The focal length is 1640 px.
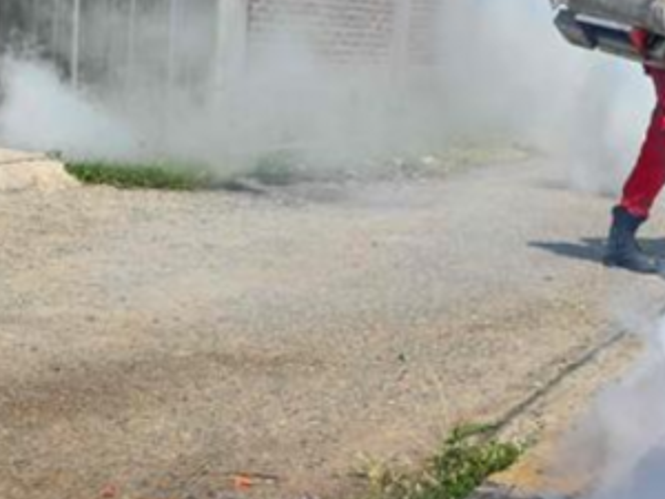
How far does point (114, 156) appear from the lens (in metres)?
9.99

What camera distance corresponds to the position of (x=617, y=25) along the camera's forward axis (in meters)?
7.35

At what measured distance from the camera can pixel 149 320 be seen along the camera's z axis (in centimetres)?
623

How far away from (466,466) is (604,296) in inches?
115

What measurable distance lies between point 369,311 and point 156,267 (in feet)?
3.55

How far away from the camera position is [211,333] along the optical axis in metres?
6.09

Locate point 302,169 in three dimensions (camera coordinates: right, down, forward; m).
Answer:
(-0.20, -0.54, 11.03)

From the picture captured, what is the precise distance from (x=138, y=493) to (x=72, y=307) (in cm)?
212

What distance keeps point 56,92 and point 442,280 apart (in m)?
3.51

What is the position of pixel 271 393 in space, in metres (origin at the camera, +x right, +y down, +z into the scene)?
(-0.20, 0.47, 5.35)

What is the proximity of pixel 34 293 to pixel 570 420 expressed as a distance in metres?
2.37

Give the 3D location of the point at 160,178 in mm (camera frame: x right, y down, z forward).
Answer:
(-989, -409, 9471)

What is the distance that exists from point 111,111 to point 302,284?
3905 mm

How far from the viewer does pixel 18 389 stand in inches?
204

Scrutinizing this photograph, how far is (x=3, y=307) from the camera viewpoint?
20.5ft

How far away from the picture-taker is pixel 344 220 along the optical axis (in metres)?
9.04

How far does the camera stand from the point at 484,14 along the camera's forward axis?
15053 mm

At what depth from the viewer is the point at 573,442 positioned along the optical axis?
15.5 feet
